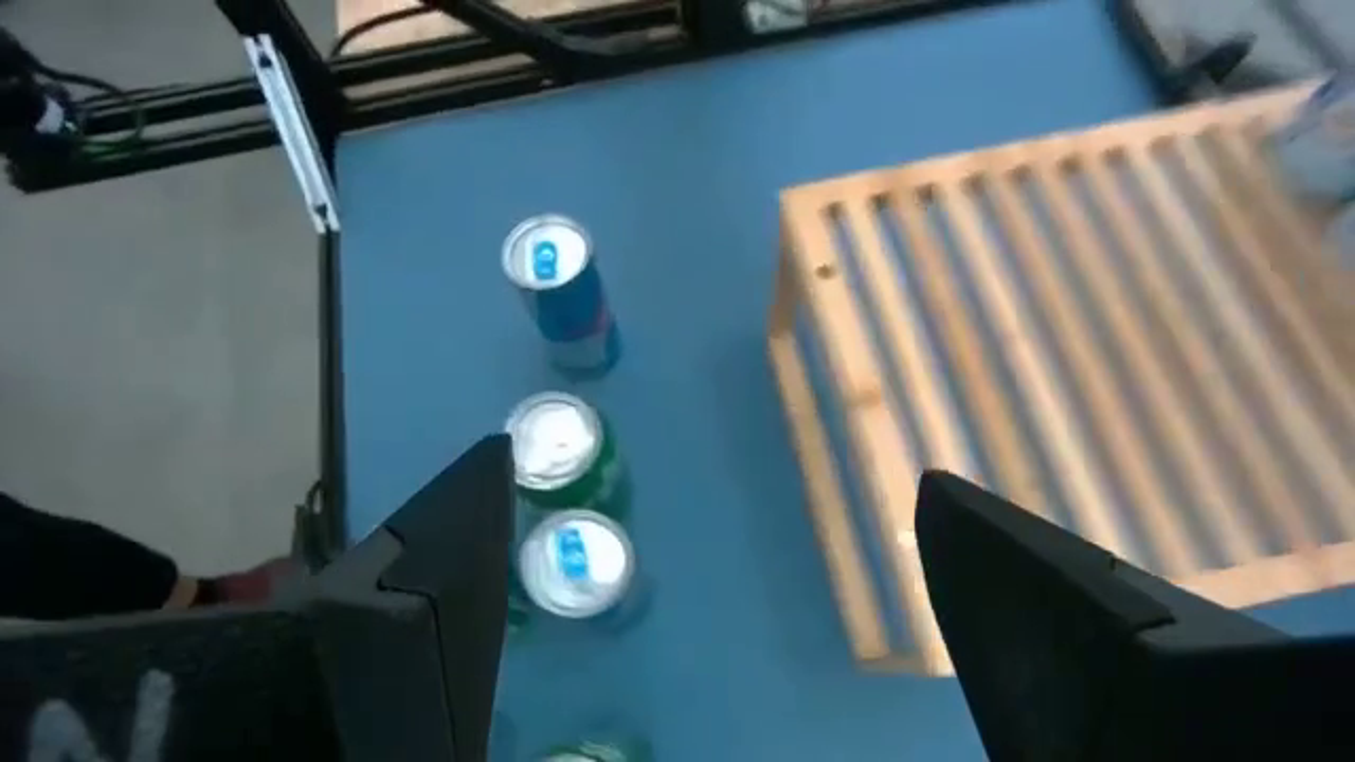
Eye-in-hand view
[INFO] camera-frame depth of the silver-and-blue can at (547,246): 0.406 meters
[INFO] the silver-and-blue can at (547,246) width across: 0.045 meters
